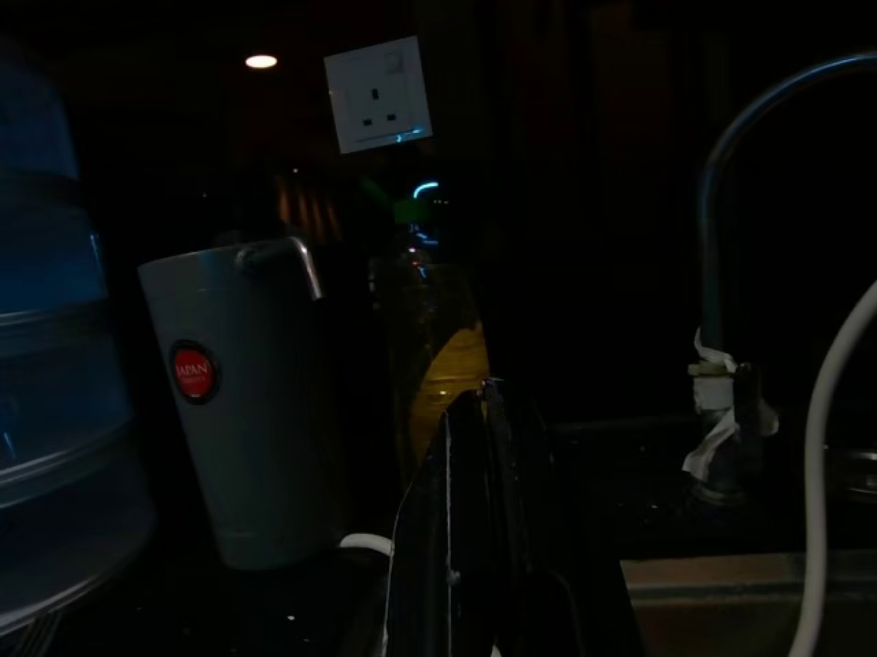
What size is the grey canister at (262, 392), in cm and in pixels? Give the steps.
Physical size ~ 23.3 cm
Edge pixels: (220, 248), (309, 554)
Apparent size = sqrt((309 - 220)**2 + (554 - 248)**2) = 319 px
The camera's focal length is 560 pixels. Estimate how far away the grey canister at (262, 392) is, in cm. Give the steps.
Depth = focal length * physical size / apparent size = 560 * 23.3 / 319 = 40.9 cm
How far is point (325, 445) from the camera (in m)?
0.423
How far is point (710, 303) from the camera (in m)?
0.395
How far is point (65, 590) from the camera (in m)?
0.393
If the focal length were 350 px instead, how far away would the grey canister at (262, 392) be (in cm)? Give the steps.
Depth = focal length * physical size / apparent size = 350 * 23.3 / 319 = 25.6 cm
